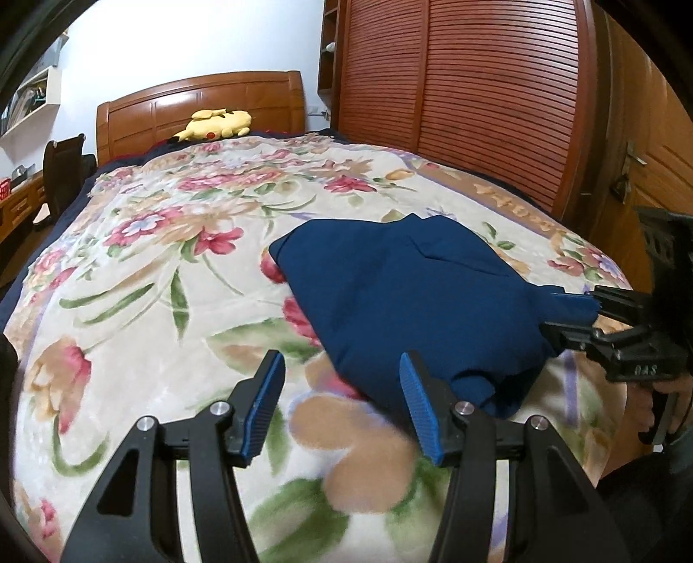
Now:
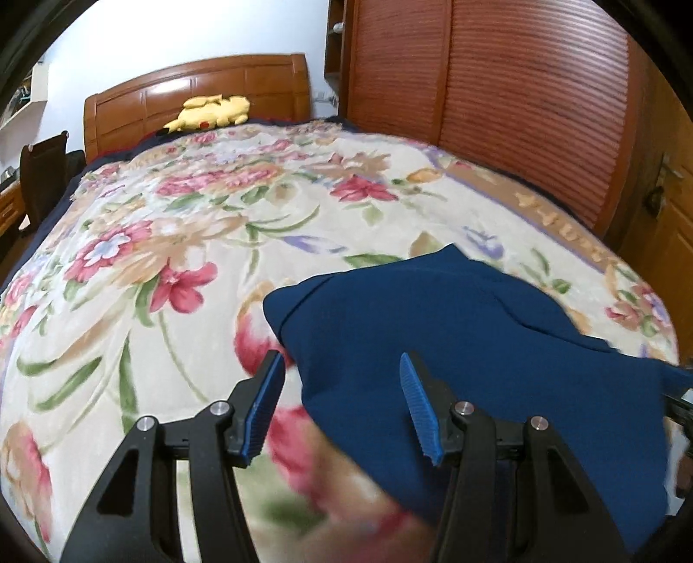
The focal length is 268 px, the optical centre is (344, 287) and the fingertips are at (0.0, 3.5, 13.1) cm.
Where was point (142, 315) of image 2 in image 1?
[188, 257]
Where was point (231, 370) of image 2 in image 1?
[259, 280]
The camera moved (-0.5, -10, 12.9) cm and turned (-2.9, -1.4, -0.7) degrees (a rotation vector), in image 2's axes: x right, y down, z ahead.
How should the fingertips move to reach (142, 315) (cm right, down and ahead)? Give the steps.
Match in image 1: (188, 257)
Lens distortion: too large to triangulate
Depth ≈ 24.1 cm
Right of the camera ≈ -23.2 cm
Down from the camera ≈ 3.2 cm
From the fingertips = (right, down, depth) - fingertips = (-23.2, 3.2, 24.1) - (0.0, 3.5, 13.1) = (-23.2, -0.3, 11.0) cm
Would the fingertips close on that exact spot? no
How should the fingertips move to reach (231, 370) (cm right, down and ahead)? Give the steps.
Match in image 1: (259, 280)
Lens distortion: too large to triangulate
Depth ≈ 20.7 cm
Right of the camera ≈ -9.7 cm
Down from the camera ≈ 7.1 cm
From the fingertips = (right, down, depth) - fingertips = (-9.7, 7.1, 20.7) - (0.0, 3.5, 13.1) = (-9.7, 3.6, 7.6) cm
Would the fingertips close on that exact spot? no
